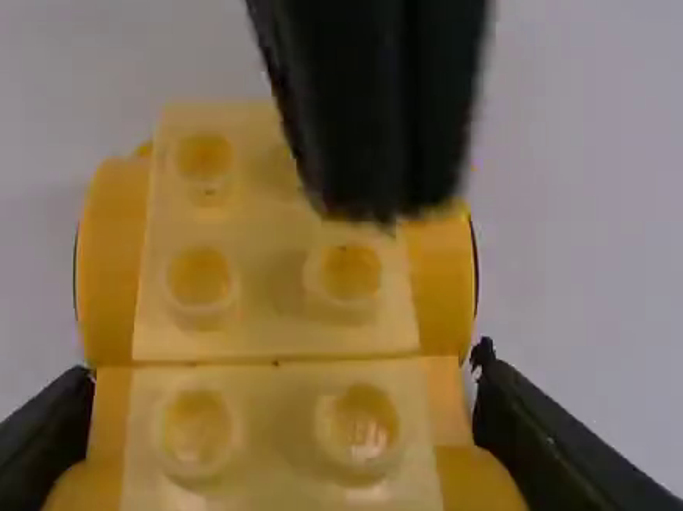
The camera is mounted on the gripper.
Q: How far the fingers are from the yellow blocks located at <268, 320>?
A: 3.7 centimetres
